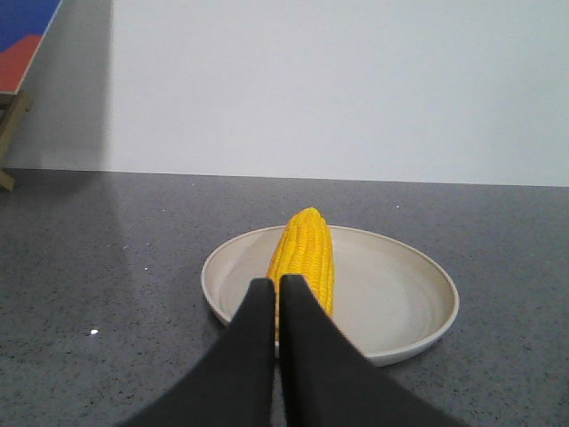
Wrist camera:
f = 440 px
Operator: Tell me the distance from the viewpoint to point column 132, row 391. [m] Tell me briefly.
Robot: Its depth is about 0.262 metres.
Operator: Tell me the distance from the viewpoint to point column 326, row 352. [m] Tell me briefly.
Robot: Its depth is about 0.079 metres.
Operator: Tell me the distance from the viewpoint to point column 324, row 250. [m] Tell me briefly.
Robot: Its depth is about 0.362 metres.
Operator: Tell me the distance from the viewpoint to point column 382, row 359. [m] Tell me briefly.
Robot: Its depth is about 0.270 metres.
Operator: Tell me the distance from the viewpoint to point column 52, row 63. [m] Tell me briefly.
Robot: Its depth is about 0.646 metres.
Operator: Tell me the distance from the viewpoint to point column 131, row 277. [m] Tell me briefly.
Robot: Its depth is about 0.387 metres.
